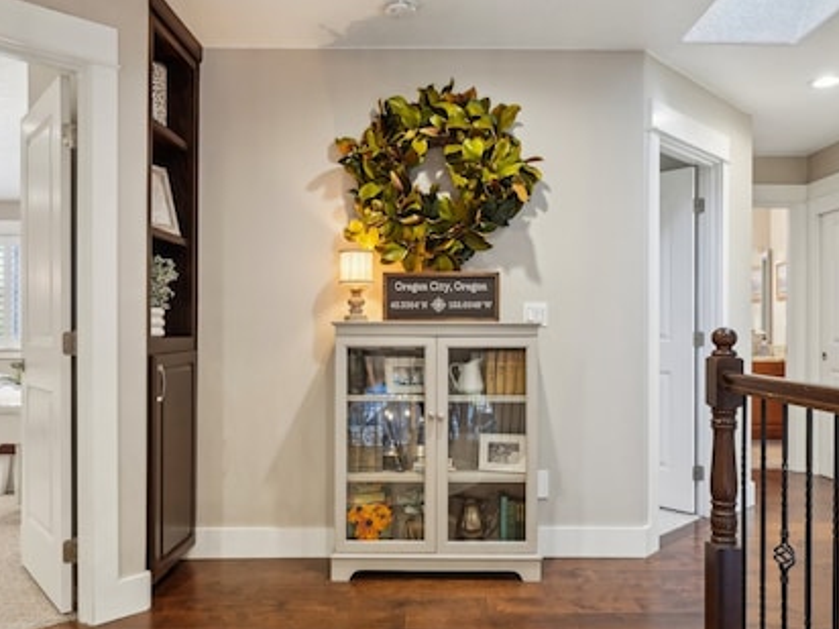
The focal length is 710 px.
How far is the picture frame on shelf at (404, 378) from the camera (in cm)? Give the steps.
Endpoints: (384, 375), (424, 375)
True size ≈ 17.5 cm
Size in the image = 424 - 384 = 40 px
Distance from the camera = focal length · true size / size in the image = 710 · 17.5 / 40 = 310.6 cm
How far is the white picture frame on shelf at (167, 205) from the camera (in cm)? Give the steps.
Endpoints: (153, 164), (168, 233)
True size ≈ 30.5 cm
Size in the image = √((168 - 153)² + (233 - 164)²) = 71 px
Distance from the camera = focal length · true size / size in the image = 710 · 30.5 / 71 = 305.0 cm
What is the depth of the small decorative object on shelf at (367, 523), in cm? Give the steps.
Endpoints: (347, 519), (393, 519)
True size ≈ 20.3 cm
Size in the image = 393 - 347 = 46 px
Distance from the camera = focal length · true size / size in the image = 710 · 20.3 / 46 = 313.3 cm
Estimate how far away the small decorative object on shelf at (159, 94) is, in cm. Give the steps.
Endpoints: (160, 62), (160, 124)
True size ≈ 26.5 cm
Size in the image = 124 - 62 = 62 px
Distance from the camera = focal length · true size / size in the image = 710 · 26.5 / 62 = 303.5 cm
